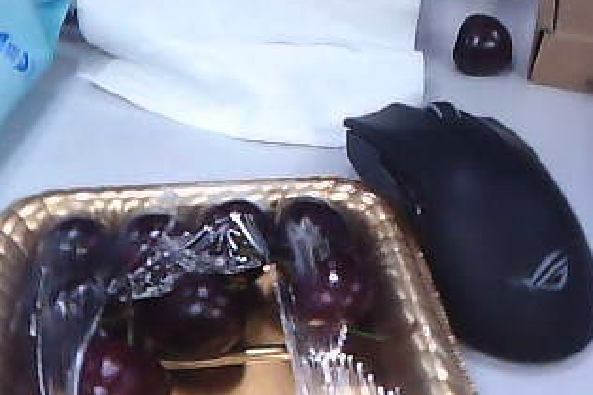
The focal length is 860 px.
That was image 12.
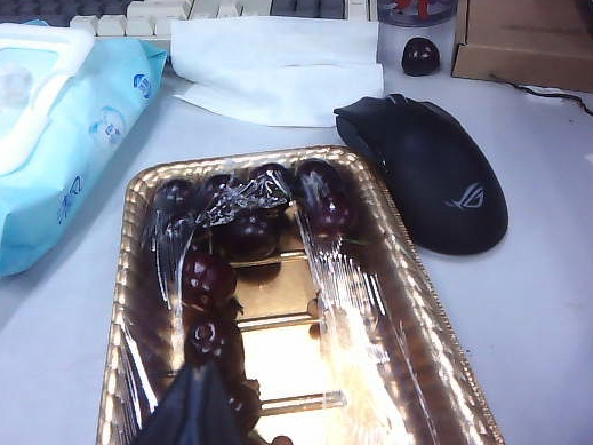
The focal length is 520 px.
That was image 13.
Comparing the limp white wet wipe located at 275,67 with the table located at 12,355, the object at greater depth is the limp white wet wipe.
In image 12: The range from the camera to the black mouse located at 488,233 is 28.3 centimetres.
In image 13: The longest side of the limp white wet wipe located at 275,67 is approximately 15.4 centimetres.
